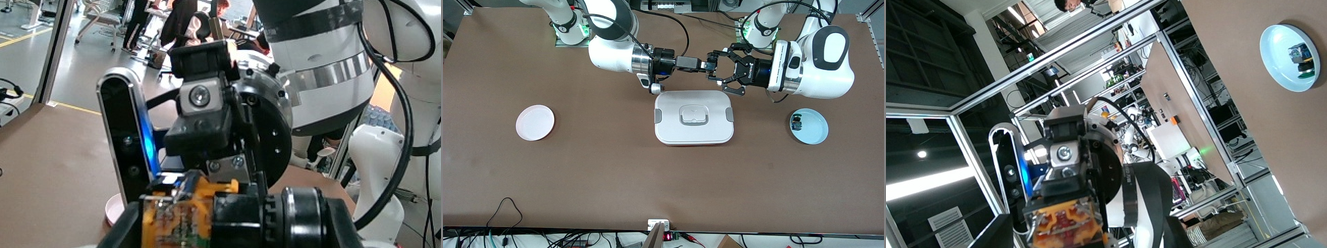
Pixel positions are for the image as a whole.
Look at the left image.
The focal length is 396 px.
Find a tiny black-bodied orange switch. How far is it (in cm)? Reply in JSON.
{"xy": [176, 240], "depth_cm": 13.4}
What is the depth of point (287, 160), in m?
0.277
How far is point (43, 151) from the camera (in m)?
1.111
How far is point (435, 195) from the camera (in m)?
0.860
